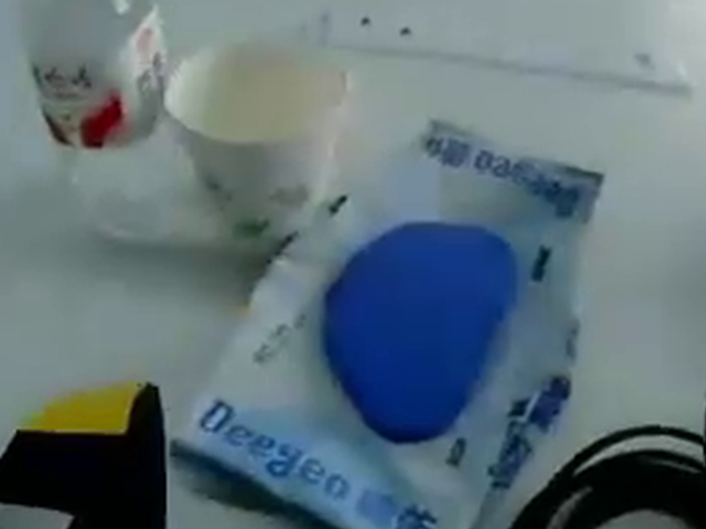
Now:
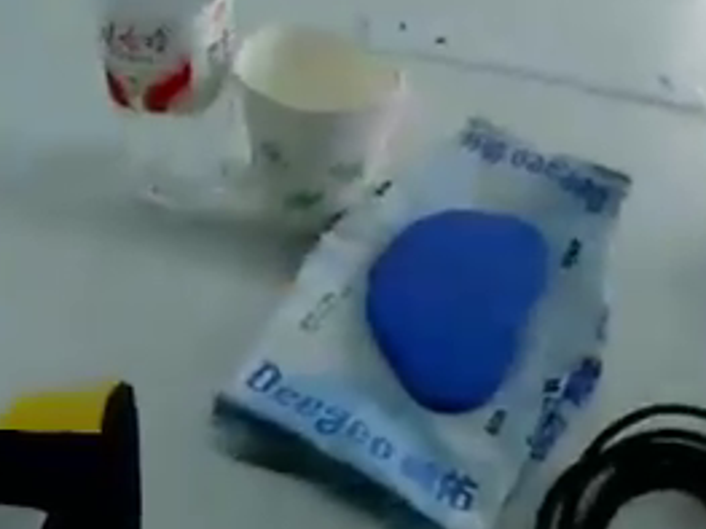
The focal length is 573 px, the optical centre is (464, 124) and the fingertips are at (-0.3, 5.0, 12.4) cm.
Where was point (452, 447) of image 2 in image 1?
[412, 480]
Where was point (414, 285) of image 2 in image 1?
[372, 309]
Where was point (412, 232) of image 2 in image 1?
[370, 250]
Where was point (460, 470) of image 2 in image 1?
[420, 505]
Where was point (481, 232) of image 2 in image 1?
[444, 245]
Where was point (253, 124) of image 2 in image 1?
[194, 152]
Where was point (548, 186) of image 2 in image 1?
[515, 191]
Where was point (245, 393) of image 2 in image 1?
[197, 435]
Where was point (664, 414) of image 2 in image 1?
[641, 437]
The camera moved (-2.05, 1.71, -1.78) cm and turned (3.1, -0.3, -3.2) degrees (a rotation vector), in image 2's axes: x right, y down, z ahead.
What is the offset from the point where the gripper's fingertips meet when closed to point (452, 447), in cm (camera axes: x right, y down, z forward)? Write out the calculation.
Match in image 1: (412, 480)
Lens distortion: too large to triangulate
Depth by eye ~ 18.8 cm
Right of the camera ~ -0.5 cm
Down from the camera ~ 11.9 cm
Offset = (right, down, depth) - fingertips = (-0.5, 11.9, 18.8) - (-0.3, 5.0, 12.4) = (-0.2, 6.9, 6.4) cm
Between the fingers? no
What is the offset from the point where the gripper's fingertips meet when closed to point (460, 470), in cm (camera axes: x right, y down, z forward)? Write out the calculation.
Match in image 1: (420, 505)
Lens distortion: too large to triangulate
Depth by eye ~ 17.9 cm
Right of the camera ~ -0.1 cm
Down from the camera ~ 12.4 cm
Offset = (right, down, depth) - fingertips = (-0.1, 12.4, 17.9) - (-0.3, 5.0, 12.4) = (0.2, 7.4, 5.5) cm
Between the fingers? no
